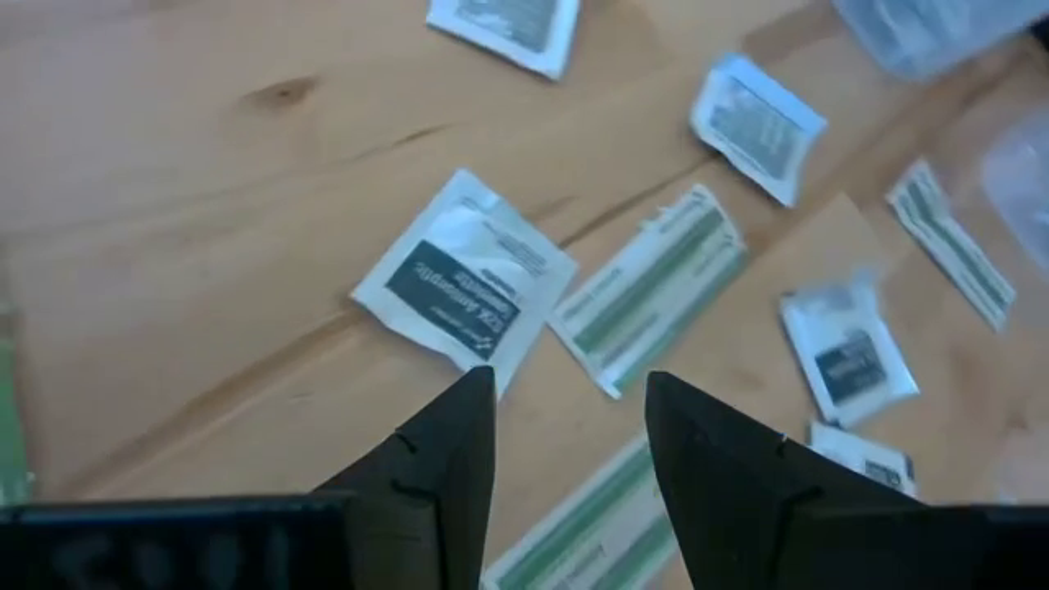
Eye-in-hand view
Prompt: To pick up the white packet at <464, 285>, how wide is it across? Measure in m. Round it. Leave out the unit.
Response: 0.05

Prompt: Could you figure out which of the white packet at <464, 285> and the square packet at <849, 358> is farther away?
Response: square packet

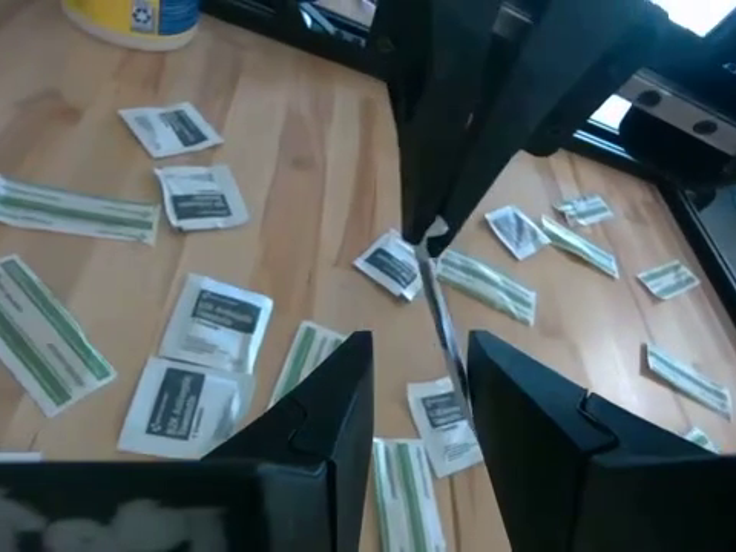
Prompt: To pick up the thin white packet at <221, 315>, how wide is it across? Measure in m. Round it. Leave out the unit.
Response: 0.05

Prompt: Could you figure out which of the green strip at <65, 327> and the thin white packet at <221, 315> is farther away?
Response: thin white packet

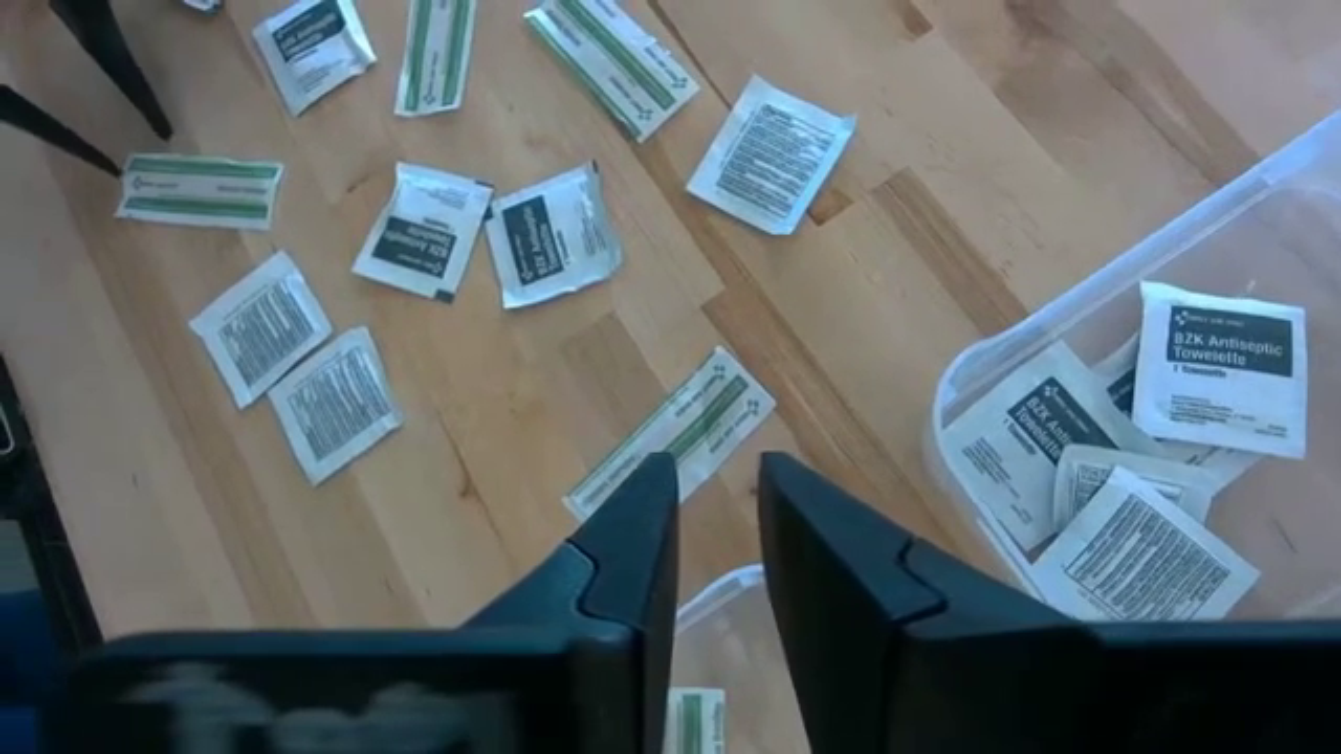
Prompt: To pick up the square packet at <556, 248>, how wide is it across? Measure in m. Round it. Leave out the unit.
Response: 0.05

